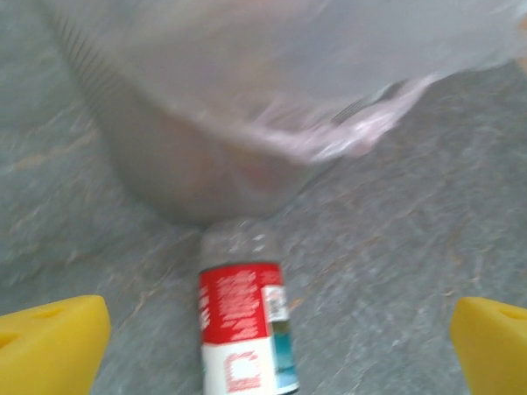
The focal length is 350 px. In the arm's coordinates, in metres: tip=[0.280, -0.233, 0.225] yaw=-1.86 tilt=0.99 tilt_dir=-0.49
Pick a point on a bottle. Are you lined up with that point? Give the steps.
Bottle: pixel (247, 353)
Spot straight below the gripper: (214, 350)
Gap right in the picture: about 0.020 m
Gap up in the picture: about -0.002 m
Picture right, in the arm's axes = (cos(yaw), sin(yaw)) = (cos(-1.86), sin(-1.86)) = (-0.285, -0.958)
Picture up, in the arm's axes = (-sin(yaw), cos(yaw)) = (0.958, -0.285)
Move = gap right * picture right + gap up * picture up = 0.020 * (-0.285, -0.958) + (-0.002) * (0.958, -0.285) = (-0.008, -0.019) m
Target = tip + move = (0.280, -0.233) + (-0.008, -0.019) = (0.272, -0.252) m
Distance to move = sqrt((-0.008)^2 + (-0.019)^2) = 0.021 m
Lined up (within 0.02 m)? 0.021 >= 0.02, so no
